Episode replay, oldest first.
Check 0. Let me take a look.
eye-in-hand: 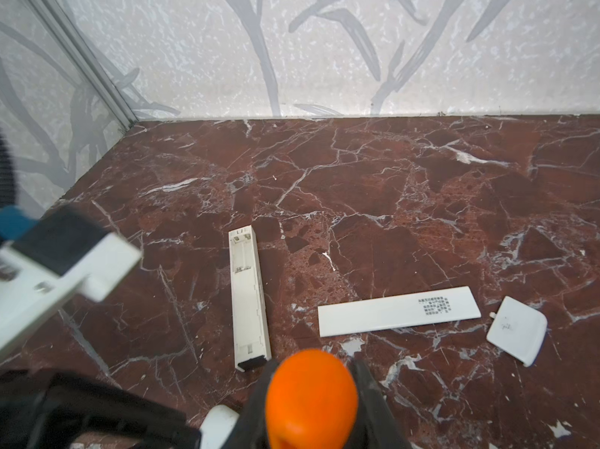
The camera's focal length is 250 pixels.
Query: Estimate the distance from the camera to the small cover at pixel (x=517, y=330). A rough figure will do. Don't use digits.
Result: nine inches
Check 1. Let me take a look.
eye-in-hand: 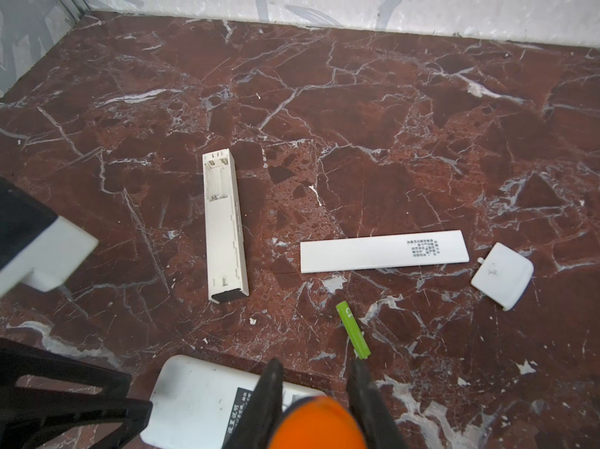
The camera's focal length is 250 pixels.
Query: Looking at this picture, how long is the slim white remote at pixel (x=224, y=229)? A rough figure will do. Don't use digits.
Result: six inches
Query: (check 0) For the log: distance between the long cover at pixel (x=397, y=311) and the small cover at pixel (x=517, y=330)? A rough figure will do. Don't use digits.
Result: four inches
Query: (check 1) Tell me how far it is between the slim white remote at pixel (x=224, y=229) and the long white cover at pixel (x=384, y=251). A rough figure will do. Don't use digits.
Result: six inches
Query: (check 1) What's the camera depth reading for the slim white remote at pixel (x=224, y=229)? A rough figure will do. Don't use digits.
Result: nine inches
